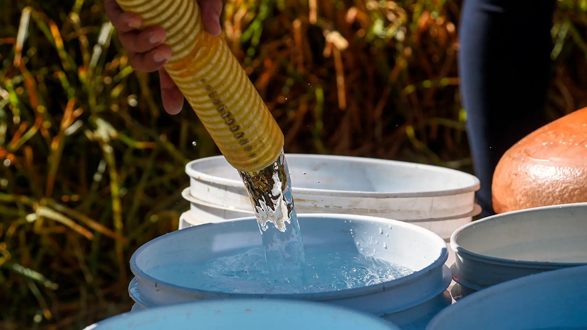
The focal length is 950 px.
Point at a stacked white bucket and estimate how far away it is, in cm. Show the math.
Position in the image: (341, 191)
Edge pixels: (187, 189), (473, 194)
Apparent size = √((473 - 187)² + (194 - 189)²) = 286 px
Real size ≈ 34.6 cm
Distance from the camera = focal length × real size / apparent size = 950 × 34.6 / 286 = 114.9 cm
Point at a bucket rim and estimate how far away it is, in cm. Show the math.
Position in the image: (306, 295)
Edge pixels: (132, 272), (446, 258)
Apparent size = √((446 - 132)² + (272 - 258)²) = 314 px
Real size ≈ 26.0 cm
Distance from the camera = focal length × real size / apparent size = 950 × 26.0 / 314 = 78.7 cm
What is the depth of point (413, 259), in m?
0.929
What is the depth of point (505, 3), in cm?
135.6
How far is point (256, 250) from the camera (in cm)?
102.7
